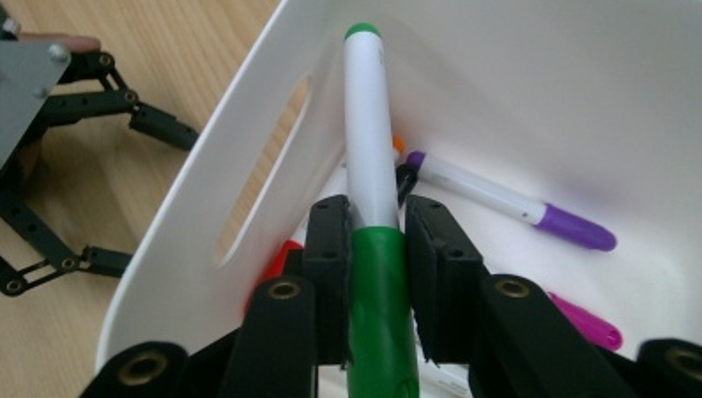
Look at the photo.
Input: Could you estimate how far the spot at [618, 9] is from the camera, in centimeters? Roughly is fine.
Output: 13 cm
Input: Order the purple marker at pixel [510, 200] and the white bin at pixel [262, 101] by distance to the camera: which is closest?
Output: the white bin
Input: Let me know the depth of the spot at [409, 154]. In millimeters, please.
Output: 254 mm
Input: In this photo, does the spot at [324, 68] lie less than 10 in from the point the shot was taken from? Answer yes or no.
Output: yes
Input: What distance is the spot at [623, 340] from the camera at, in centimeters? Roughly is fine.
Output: 23 cm
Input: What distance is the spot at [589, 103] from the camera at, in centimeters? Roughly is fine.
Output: 17 cm
